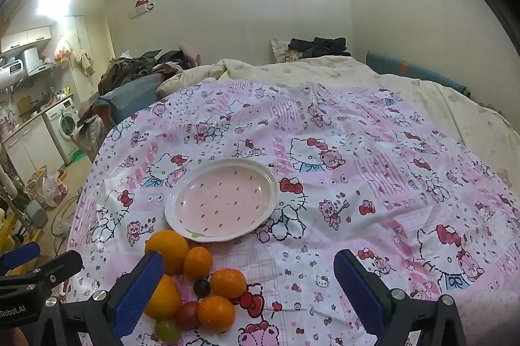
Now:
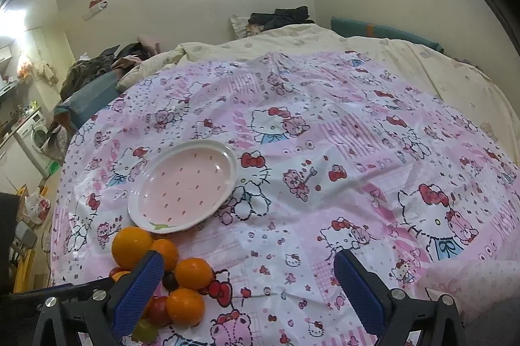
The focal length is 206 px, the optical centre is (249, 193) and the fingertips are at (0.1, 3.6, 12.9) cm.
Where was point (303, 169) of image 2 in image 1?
[337, 200]
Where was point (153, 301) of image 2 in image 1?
[181, 304]
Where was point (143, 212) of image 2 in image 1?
[179, 218]
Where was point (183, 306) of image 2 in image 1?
[218, 312]
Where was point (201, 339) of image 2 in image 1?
[228, 345]
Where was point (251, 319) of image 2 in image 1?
[279, 331]
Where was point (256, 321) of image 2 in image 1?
[283, 333]
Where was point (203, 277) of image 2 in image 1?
[238, 287]
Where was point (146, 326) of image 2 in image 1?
[172, 327]
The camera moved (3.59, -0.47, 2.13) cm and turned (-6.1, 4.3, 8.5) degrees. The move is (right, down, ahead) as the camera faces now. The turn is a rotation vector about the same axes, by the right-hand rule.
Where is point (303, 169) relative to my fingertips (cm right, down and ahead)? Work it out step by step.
In image 1: (337, 200)
Lens distortion: too large to triangulate
Depth by eye ≈ 29.7 cm
Right of the camera ≈ 8.0 cm
Down from the camera ≈ -3.7 cm
Offset = (right, down, depth) - fingertips = (8.0, -3.7, 29.7) - (0.1, 3.6, 12.9) = (7.9, -7.3, 16.8) cm
Would closing now pinch that exact spot? no
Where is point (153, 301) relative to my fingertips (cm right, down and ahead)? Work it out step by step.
In image 1: (181, 304)
Lens distortion: too large to triangulate
Depth by eye ≈ 19.8 cm
Right of the camera ≈ -11.2 cm
Down from the camera ≈ 12.6 cm
Offset = (right, down, depth) - fingertips = (-11.2, 12.6, 19.8) - (0.1, 3.6, 12.9) = (-11.3, 9.0, 6.9) cm
Would closing now pinch that exact spot? no
